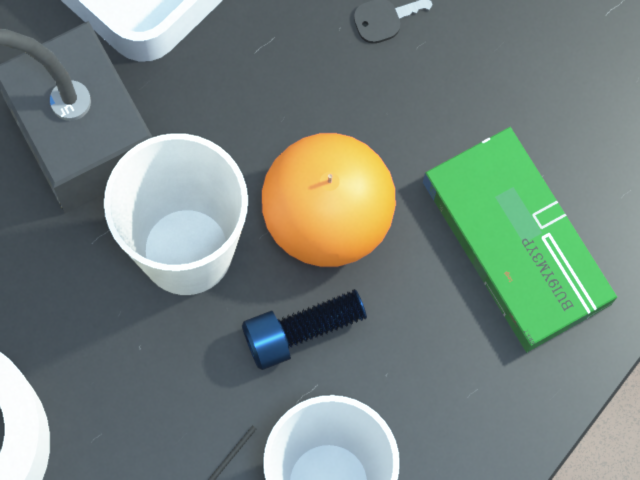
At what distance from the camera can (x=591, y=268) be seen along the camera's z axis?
1038 mm

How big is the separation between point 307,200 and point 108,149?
12.3 cm

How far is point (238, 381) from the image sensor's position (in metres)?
1.037

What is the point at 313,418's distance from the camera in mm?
972

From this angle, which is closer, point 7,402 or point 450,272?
point 7,402

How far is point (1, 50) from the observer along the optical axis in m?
1.093

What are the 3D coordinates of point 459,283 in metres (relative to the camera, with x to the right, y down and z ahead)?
(0.085, 0.026, 1.056)

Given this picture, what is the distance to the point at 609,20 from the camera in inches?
43.50

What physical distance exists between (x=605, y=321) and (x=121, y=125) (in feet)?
1.025

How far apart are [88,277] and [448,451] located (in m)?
0.240

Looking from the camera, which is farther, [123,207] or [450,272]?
[450,272]

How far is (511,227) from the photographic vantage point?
41.10 inches

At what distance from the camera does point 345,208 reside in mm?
995

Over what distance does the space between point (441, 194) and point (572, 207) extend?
85 mm

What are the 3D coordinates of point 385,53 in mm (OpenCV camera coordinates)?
(41, -117, 1096)

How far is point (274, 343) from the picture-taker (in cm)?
101.4

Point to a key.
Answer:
[384, 18]

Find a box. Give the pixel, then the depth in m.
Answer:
[519,239], 1.042 m
